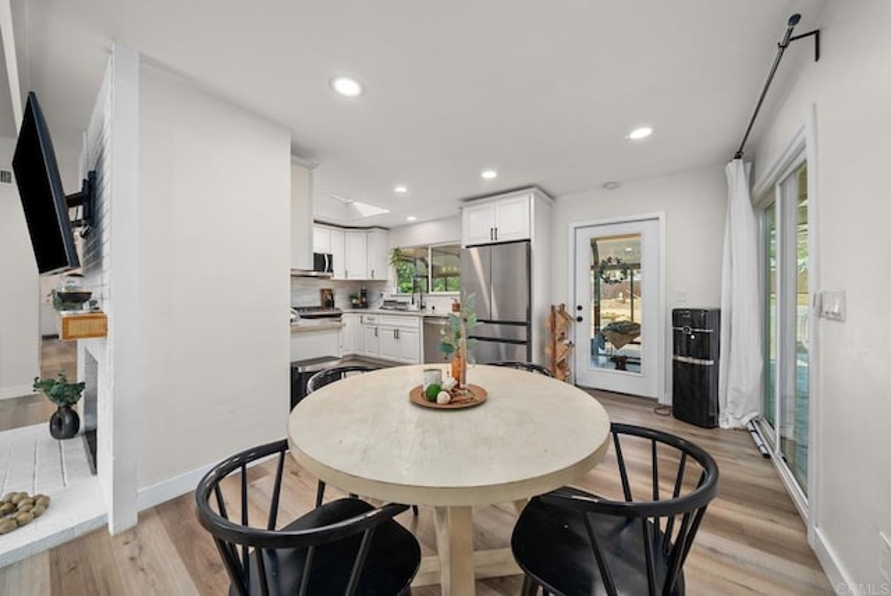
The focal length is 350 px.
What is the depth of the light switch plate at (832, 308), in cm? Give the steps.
Edge pixels: (832, 290), (832, 320)
Physical size ~ 12.5 cm
Size in the image = 320 - 290 = 30 px
Distance = focal length * physical size / size in the image = 350 * 12.5 / 30 = 145.8 cm
